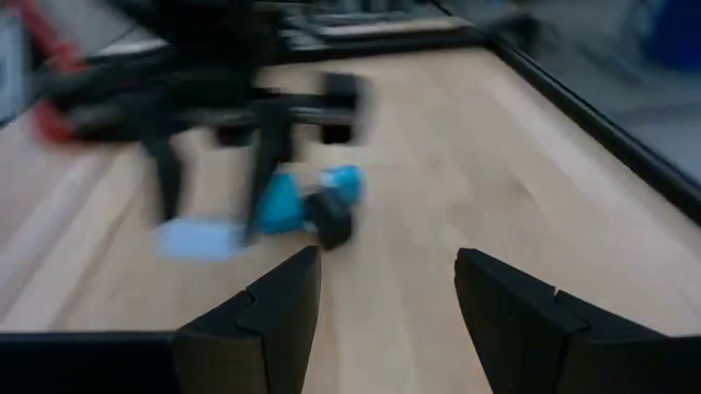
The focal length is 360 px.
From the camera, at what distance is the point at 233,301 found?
0.229ft

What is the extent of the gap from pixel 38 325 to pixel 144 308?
70mm

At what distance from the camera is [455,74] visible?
538 mm

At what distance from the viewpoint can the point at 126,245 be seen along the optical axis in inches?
11.74

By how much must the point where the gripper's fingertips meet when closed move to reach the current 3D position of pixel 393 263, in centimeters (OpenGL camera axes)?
(2.2, -2.9, -16.4)

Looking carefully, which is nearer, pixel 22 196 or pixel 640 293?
pixel 640 293

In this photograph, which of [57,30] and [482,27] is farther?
[482,27]

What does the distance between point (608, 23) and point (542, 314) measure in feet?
12.825

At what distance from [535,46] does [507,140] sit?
33.8 centimetres

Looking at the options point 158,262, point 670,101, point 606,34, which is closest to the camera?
point 158,262

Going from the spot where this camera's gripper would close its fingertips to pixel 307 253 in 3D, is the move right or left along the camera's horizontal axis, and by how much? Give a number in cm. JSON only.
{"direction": "left", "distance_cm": 2.3}

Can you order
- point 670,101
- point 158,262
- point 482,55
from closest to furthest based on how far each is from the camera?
point 158,262 → point 482,55 → point 670,101

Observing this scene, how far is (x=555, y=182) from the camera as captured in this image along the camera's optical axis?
1.109 ft

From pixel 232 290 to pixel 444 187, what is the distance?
8.15 inches

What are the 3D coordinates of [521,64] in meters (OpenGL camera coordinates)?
(0.253, 0.204, -0.526)

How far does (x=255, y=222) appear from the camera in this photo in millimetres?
190

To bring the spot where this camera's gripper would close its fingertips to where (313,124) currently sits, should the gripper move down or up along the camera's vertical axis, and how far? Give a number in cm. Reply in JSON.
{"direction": "up", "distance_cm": 6.6}

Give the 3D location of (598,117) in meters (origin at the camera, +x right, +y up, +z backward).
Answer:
(0.274, 0.093, -0.393)

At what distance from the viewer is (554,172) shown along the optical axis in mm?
348

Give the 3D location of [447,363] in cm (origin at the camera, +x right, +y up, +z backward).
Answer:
(5.7, -9.8, -21.3)

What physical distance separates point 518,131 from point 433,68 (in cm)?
21.0

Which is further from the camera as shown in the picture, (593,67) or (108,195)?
(593,67)

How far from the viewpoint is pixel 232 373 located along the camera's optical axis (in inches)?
1.89

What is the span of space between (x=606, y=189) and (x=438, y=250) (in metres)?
0.180

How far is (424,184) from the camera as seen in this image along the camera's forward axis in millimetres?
344

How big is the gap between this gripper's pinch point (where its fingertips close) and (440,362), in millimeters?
138

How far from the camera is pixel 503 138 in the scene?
15.70 inches
